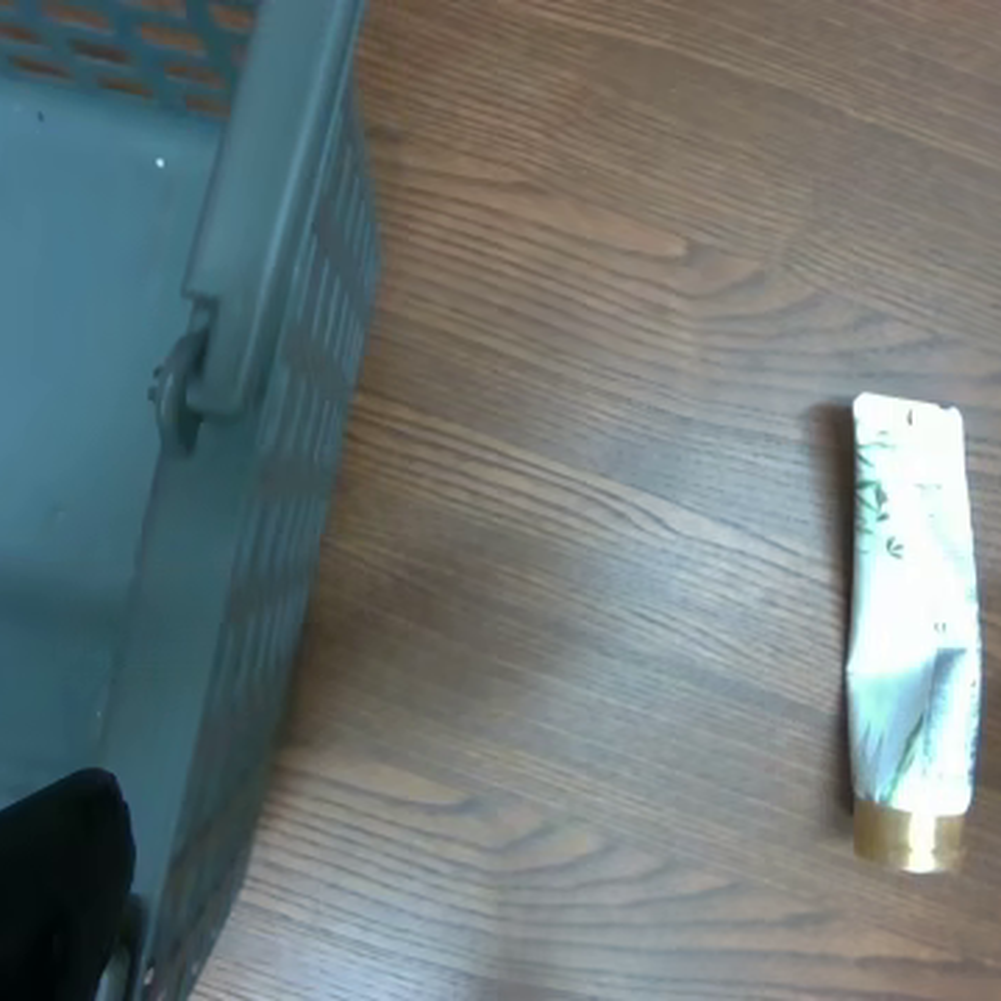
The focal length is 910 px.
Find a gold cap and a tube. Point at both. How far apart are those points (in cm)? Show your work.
Gold cap: at (910, 843), depth ≈ 39.1 cm
Tube: at (916, 624), depth ≈ 40.2 cm
Gap across the image ≈ 9.5 cm
Depth gap = 40.2 - 39.1 = 1.1 cm
Total distance = √(gap across the image² + depth gap²) = √(9.5² + 1.1²) = 9.6 cm
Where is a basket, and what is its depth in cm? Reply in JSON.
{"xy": [40, 240], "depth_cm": 40.5}
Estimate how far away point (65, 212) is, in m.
0.406
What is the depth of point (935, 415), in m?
0.430
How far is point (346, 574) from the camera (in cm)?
42.4
